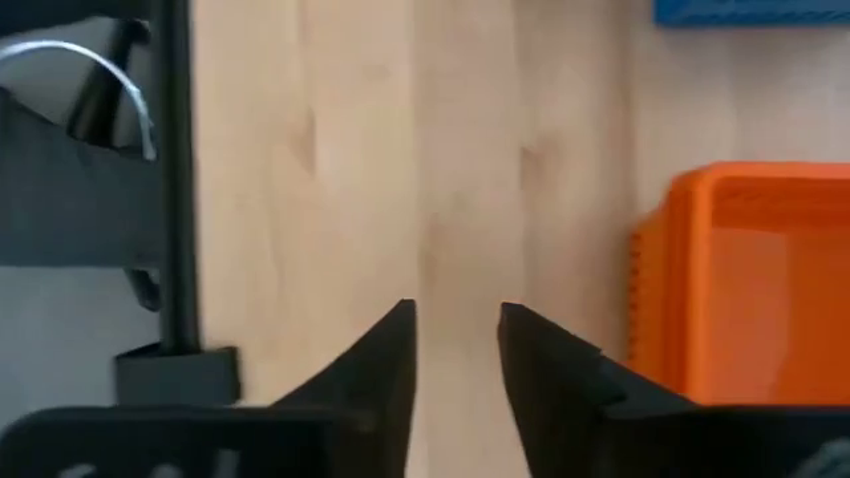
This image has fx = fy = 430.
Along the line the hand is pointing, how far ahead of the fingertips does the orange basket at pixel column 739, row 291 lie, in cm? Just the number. 6.7
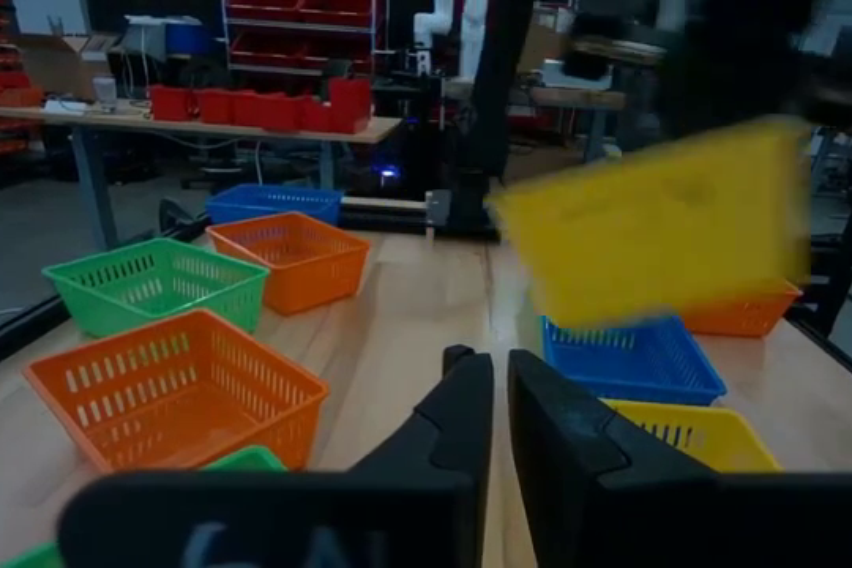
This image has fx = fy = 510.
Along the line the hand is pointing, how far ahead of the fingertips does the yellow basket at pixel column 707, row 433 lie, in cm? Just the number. 16.7
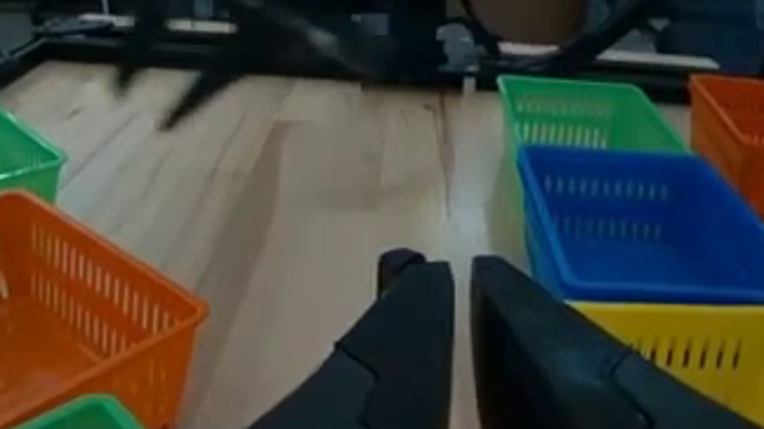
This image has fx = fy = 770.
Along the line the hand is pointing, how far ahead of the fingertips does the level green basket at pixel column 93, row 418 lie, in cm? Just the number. 11.1
